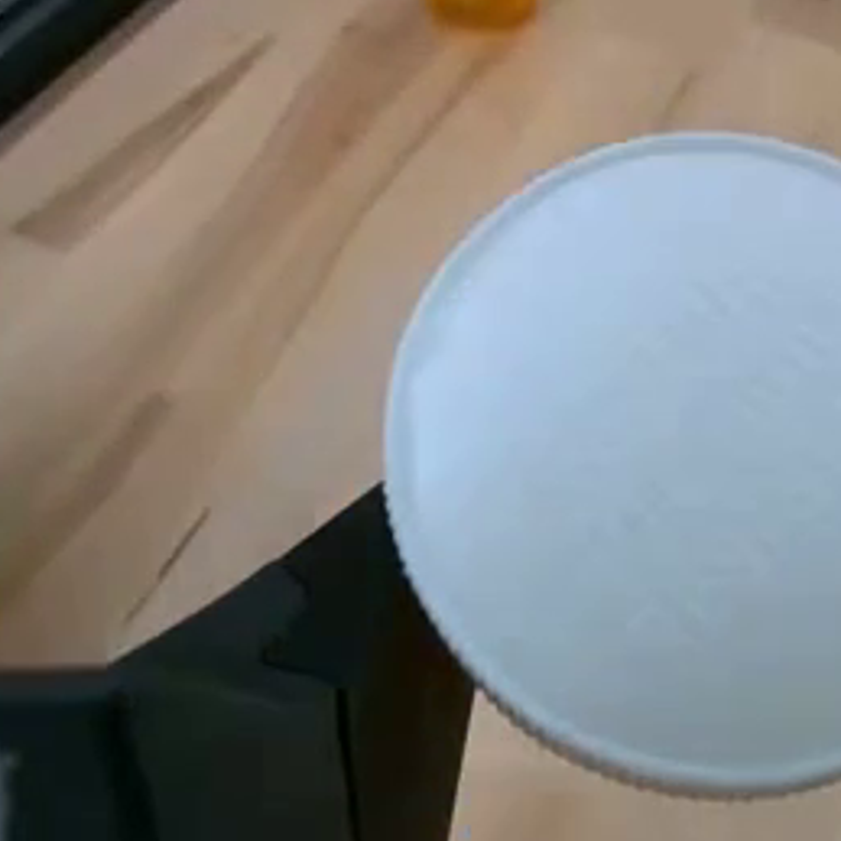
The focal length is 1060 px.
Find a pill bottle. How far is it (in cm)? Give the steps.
Position in the image: (722, 456)
Endpoints: (720, 134), (720, 793)
Size in pixels = 793 - 134 = 659 px
Real size: about 4.4 cm
Distance from the camera = focal length * real size / size in pixels = 1060 * 4.4 / 659 = 7.1 cm
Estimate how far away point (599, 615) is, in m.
0.065
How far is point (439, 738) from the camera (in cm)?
8.4
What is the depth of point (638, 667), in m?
0.064
